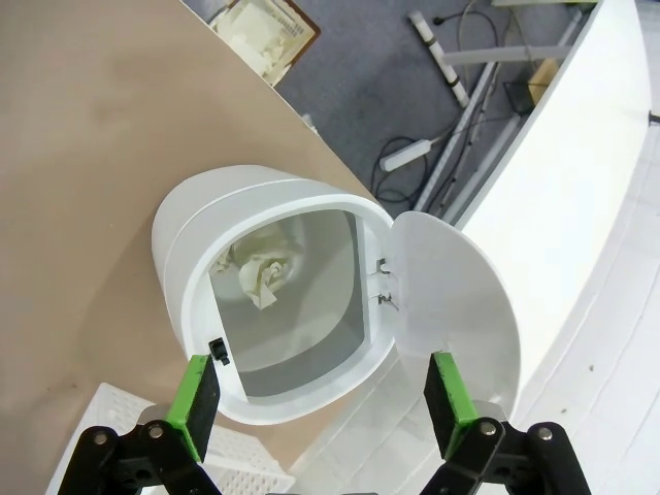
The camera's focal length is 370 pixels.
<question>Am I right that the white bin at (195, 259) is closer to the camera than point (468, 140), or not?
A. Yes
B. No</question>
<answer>A</answer>
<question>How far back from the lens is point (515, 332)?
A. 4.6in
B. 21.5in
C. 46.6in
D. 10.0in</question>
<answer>A</answer>
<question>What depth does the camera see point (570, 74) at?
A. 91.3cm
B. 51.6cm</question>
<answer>B</answer>
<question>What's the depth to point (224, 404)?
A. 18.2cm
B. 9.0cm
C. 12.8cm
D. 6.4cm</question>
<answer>A</answer>
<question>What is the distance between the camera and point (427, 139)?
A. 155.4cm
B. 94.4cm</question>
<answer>A</answer>
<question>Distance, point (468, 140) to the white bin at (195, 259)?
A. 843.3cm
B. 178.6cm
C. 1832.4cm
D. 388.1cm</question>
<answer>B</answer>
